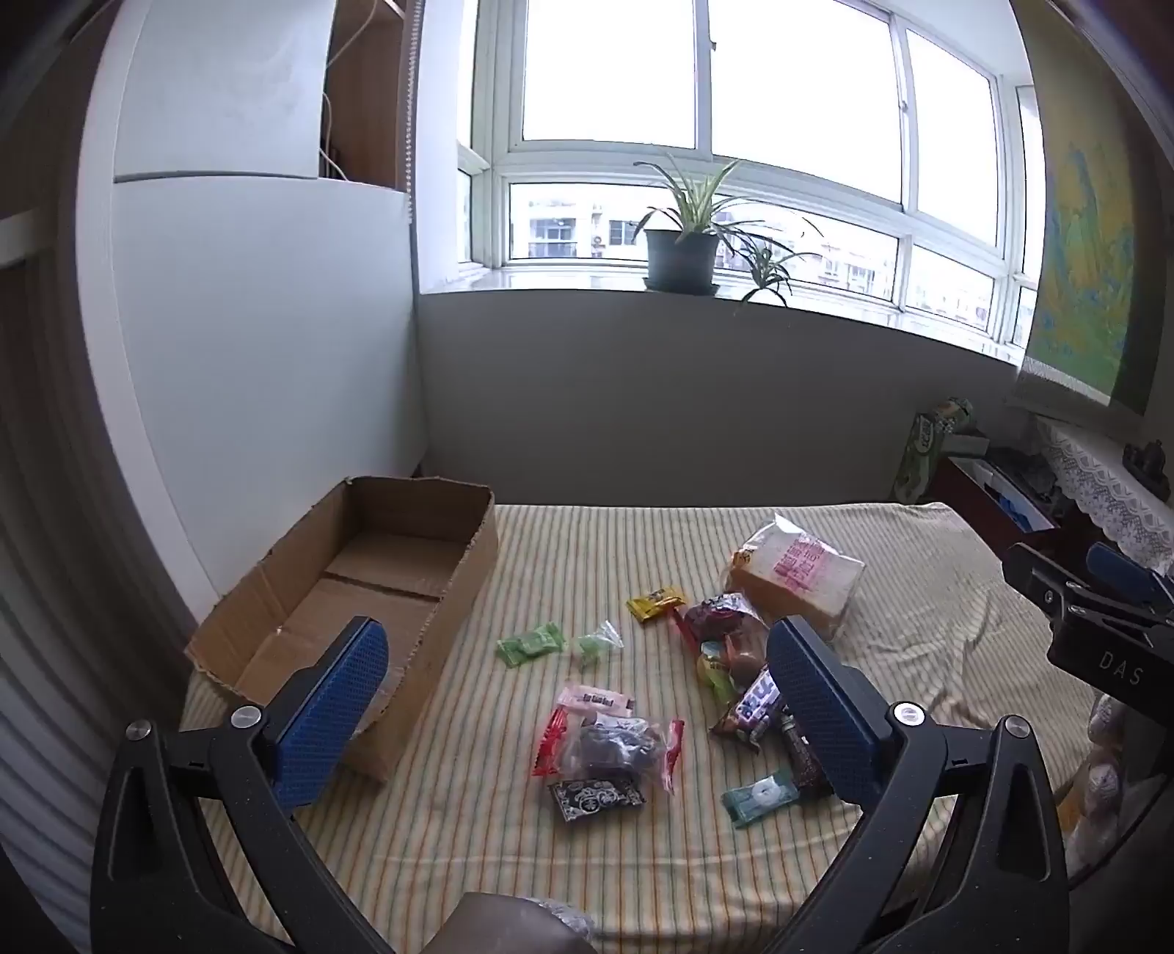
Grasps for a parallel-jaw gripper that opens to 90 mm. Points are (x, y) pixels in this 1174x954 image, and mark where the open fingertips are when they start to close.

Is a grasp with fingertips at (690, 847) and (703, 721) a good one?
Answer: No

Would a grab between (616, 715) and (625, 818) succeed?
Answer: Yes

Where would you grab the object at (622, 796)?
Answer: [[613, 712], [627, 820]]

